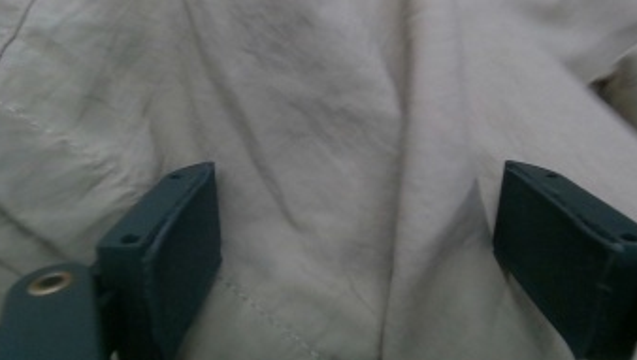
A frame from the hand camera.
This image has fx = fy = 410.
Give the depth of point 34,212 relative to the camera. Around 11.5 cm.
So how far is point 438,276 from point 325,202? Around 4.3 cm.
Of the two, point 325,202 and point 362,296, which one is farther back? Point 325,202.
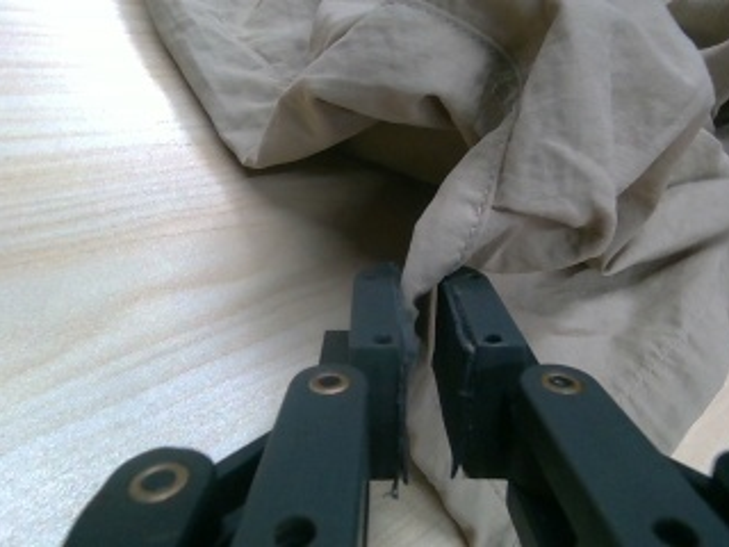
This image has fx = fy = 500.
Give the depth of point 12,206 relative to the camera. Around 12.3 cm.
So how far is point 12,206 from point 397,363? Around 10.8 cm.
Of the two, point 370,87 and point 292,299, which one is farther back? Point 292,299.
